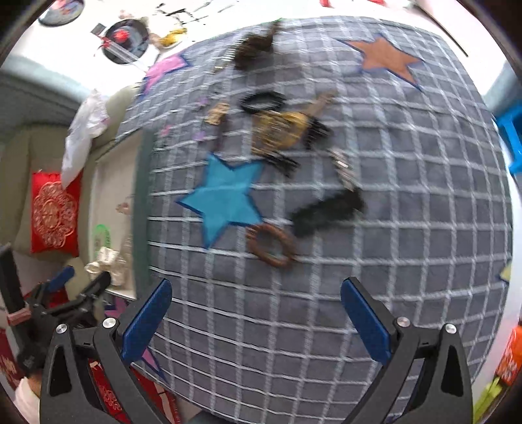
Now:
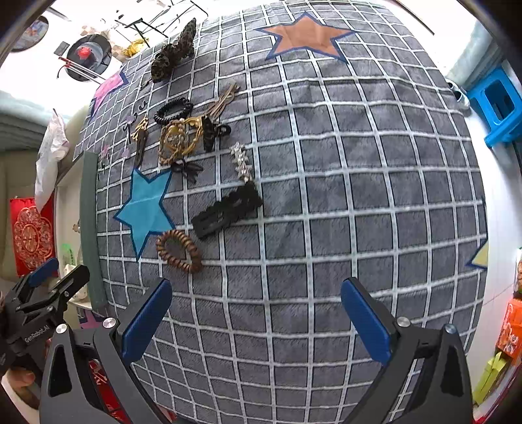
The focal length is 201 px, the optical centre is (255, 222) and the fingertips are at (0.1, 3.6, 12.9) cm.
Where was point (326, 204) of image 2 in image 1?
[410, 215]
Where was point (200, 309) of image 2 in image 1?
[281, 305]
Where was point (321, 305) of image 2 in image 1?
[397, 303]
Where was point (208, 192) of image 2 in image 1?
[305, 190]
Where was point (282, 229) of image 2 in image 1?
[374, 233]
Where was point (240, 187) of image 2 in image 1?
[344, 191]
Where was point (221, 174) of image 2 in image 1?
[321, 174]
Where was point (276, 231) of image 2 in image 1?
[368, 234]
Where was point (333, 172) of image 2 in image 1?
[417, 189]
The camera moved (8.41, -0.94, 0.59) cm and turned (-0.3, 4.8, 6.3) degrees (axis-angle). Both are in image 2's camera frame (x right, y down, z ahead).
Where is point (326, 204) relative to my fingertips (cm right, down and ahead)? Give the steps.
Same point in image 1: (410, 215)
Lens distortion: too large to triangulate
Depth by eye: about 17.6 cm
Right of the camera: about 6.5 cm
Down from the camera: about -1.7 cm
From the fingertips = (right, down, depth) - fingertips = (6.5, -1.7, 17.6) - (0.1, 3.6, 12.9) = (6.4, -5.3, 4.7) cm
Between the fingers? no
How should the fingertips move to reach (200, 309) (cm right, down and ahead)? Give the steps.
Same point in image 1: (281, 305)
Lens distortion: too large to triangulate
Depth by eye: about 20.8 cm
Right of the camera: about -6.2 cm
Down from the camera: about 9.9 cm
From the fingertips = (right, down, depth) - fingertips = (-6.2, 9.9, 20.8) - (0.1, 3.6, 12.9) = (-6.3, 6.3, 7.9) cm
Between the fingers? no
